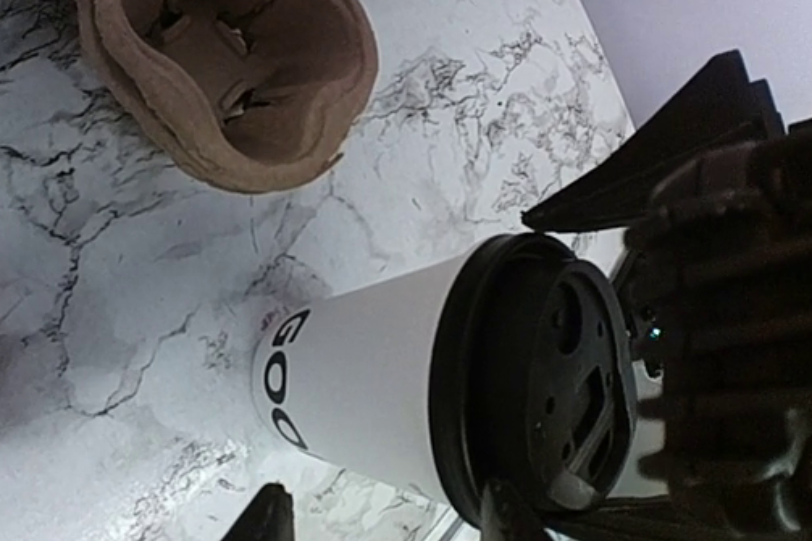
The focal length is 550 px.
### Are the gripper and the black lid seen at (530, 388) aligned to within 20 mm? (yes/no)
No.

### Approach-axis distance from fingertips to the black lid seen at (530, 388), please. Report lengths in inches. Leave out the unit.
1.1

